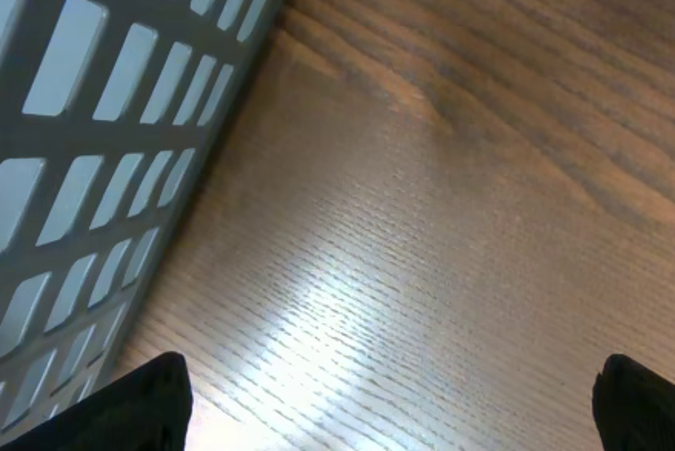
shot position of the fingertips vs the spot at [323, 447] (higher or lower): higher
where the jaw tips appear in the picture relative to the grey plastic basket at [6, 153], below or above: below
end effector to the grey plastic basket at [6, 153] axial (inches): 1
